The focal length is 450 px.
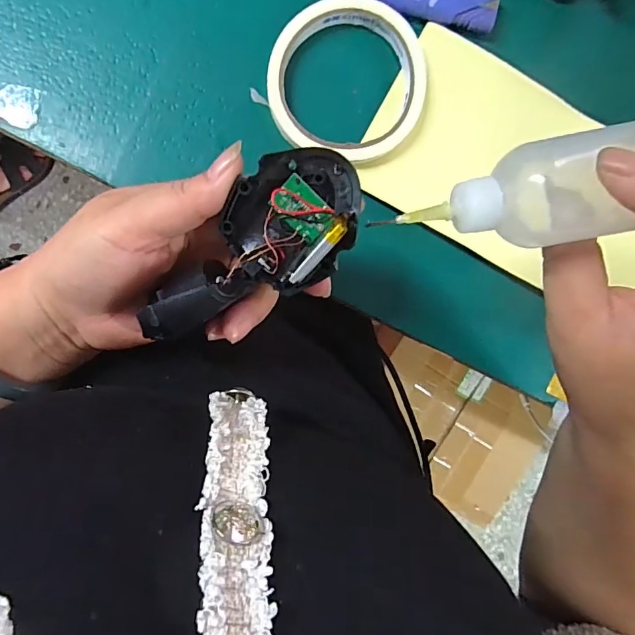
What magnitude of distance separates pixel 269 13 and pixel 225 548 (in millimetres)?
292

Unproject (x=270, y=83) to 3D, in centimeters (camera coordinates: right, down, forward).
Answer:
(-2.9, -13.9, 26.6)

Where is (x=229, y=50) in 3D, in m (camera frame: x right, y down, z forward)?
(-0.055, -0.163, 0.270)

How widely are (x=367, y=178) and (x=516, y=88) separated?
0.342 feet

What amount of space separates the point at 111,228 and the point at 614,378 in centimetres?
20.8

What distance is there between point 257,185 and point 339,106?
0.419 feet

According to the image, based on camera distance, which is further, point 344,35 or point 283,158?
point 344,35

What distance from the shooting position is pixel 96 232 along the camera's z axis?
179 mm

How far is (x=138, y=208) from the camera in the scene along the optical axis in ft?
0.591

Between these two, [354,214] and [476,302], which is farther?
[476,302]

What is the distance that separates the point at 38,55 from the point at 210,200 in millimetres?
176

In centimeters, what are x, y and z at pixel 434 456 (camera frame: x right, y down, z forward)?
(23.1, 28.3, 93.8)

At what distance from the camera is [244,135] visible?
275 millimetres

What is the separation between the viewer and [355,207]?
0.633 feet

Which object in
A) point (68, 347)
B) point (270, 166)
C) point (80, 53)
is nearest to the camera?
point (270, 166)

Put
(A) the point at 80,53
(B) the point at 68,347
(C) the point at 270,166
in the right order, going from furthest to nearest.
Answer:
(A) the point at 80,53
(B) the point at 68,347
(C) the point at 270,166

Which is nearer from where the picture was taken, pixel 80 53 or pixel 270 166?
pixel 270 166

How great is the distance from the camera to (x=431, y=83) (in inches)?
11.29

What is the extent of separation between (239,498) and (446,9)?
29.4cm

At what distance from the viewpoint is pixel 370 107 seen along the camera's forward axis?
0.285 metres

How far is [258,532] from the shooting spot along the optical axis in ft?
0.473

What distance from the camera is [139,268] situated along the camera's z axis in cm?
18.8

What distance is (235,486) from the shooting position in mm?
153
